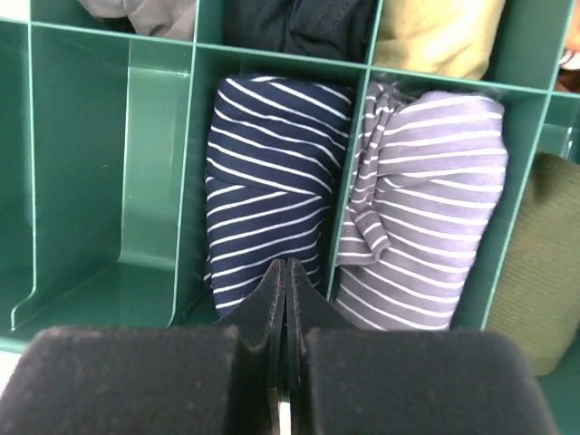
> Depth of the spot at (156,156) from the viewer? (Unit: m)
0.197 m.
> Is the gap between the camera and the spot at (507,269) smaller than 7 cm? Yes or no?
No.
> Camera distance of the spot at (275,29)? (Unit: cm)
13.2 cm.
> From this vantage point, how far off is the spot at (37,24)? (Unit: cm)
12.5 cm.
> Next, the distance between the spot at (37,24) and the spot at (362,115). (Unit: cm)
12.0 cm.
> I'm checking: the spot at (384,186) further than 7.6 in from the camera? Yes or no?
No.
